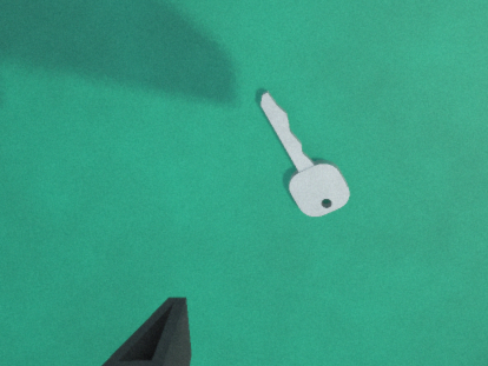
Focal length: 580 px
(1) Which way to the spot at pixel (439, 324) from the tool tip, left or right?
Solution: Right
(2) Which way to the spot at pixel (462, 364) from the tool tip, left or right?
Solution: Right
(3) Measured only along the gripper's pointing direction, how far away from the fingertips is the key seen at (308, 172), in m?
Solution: 0.086 meters
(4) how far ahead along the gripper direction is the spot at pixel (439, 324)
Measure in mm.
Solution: 89 millimeters
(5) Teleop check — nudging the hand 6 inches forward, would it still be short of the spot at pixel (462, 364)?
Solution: No
